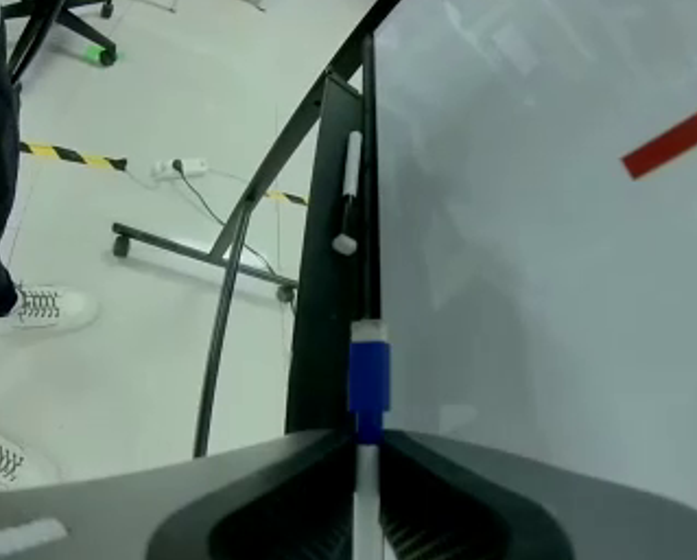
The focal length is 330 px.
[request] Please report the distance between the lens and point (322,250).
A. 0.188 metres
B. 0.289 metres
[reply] A
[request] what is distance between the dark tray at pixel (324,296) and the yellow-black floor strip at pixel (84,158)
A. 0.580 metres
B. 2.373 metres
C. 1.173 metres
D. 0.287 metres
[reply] C
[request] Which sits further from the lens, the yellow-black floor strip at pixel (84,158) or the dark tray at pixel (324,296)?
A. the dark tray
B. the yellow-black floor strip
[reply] B
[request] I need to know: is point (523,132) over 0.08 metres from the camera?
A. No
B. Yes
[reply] B
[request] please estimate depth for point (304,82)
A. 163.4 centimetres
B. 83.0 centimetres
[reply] A
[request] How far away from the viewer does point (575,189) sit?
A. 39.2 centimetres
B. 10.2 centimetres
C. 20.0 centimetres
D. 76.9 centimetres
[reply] B
